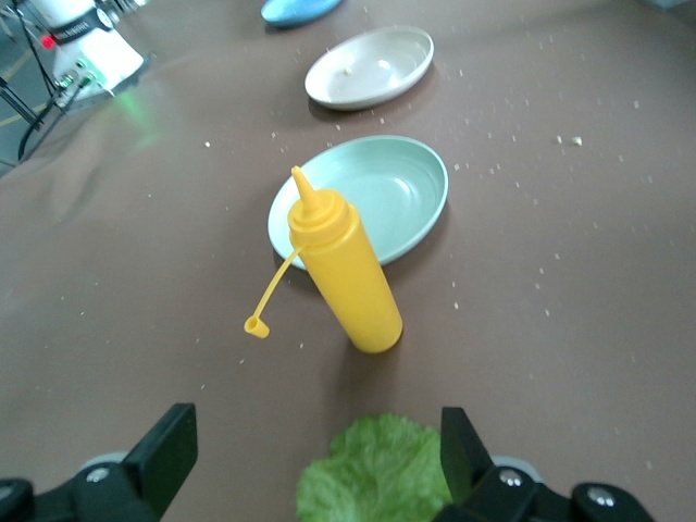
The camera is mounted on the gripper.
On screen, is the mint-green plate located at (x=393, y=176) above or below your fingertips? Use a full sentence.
In the photo, the mint-green plate located at (x=393, y=176) is above the fingertips.
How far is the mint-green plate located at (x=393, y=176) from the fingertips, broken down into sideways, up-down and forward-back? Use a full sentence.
The TCP reaches the mint-green plate after a tool-frame translation of 0.062m right, 0.120m up and 0.328m forward.
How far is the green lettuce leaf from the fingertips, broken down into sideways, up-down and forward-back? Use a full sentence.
The TCP reaches the green lettuce leaf after a tool-frame translation of 0.033m right, 0.100m down and 0.112m forward.
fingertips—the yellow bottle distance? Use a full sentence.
The yellow bottle is located 0.117m from the end effector's fingertips.
